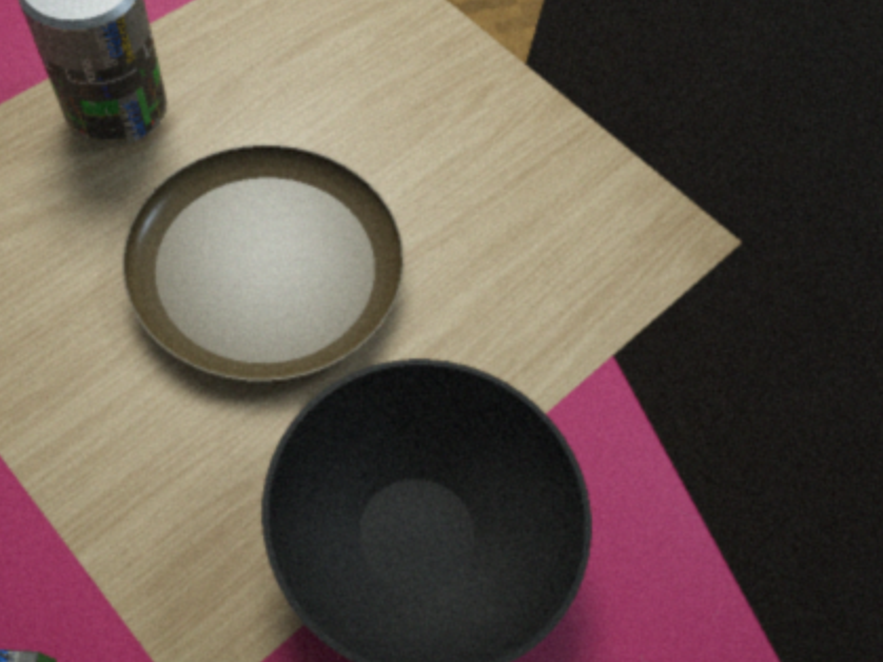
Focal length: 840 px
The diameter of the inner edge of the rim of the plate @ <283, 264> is 7 inches.
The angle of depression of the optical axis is 60°.
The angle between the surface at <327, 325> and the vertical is 90°.
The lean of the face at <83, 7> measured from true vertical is 89°.
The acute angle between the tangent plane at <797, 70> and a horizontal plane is 90°.
